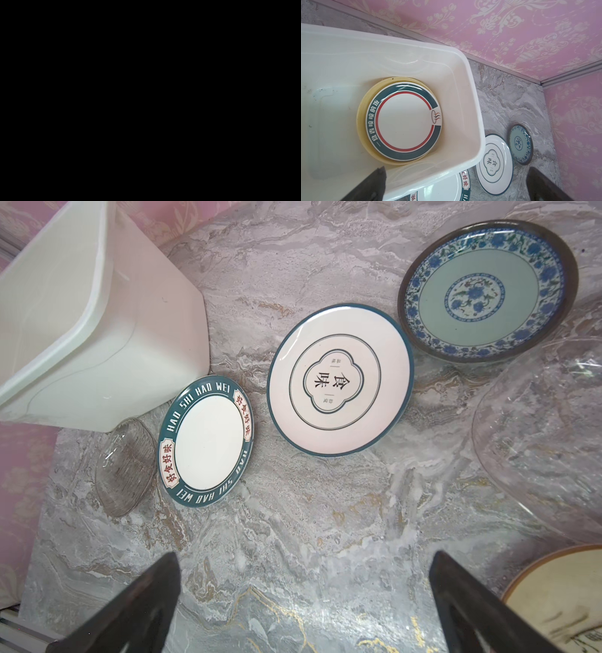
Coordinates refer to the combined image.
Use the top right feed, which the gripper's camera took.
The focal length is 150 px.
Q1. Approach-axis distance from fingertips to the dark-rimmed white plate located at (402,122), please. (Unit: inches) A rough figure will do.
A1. Approximately 9 inches.

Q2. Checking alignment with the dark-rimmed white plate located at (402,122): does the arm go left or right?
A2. Left.

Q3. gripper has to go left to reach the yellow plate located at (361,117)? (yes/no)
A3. yes

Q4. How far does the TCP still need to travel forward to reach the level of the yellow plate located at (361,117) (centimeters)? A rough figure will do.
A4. Looks like 19 centimeters.

